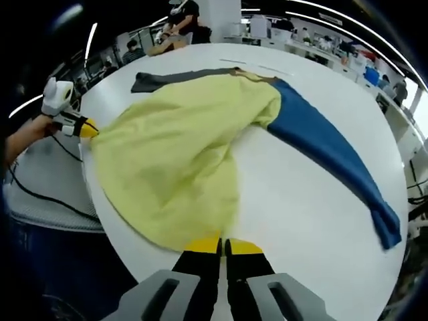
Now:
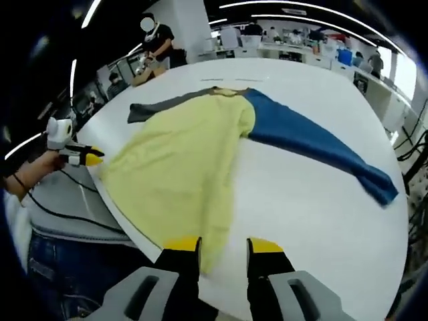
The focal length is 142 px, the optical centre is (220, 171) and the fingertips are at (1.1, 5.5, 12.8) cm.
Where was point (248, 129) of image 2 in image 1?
[269, 120]
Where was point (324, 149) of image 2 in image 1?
[345, 166]
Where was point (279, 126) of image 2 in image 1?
[305, 126]
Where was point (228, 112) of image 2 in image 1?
[251, 97]
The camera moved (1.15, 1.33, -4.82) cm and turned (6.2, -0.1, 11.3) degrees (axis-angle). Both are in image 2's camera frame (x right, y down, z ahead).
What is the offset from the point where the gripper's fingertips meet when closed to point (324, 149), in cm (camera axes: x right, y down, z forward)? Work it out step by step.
Match in image 1: (345, 166)
Lens distortion: too large to triangulate
Depth ~ 17.2 cm
Right of the camera ~ 15.6 cm
Down from the camera ~ -3.3 cm
Offset = (right, down, depth) - fingertips = (15.6, -3.3, 17.2) - (1.1, 5.5, 12.8) = (14.5, -8.8, 4.4) cm
Is that point where the fingertips would close? no
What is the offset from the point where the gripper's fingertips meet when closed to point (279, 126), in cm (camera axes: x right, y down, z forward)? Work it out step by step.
Match in image 1: (305, 126)
Lens distortion: too large to triangulate
Depth ~ 24.2 cm
Right of the camera ~ 11.1 cm
Down from the camera ~ -8.5 cm
Offset = (right, down, depth) - fingertips = (11.1, -8.5, 24.2) - (1.1, 5.5, 12.8) = (10.0, -14.0, 11.4) cm
Is that point where the fingertips would close? no
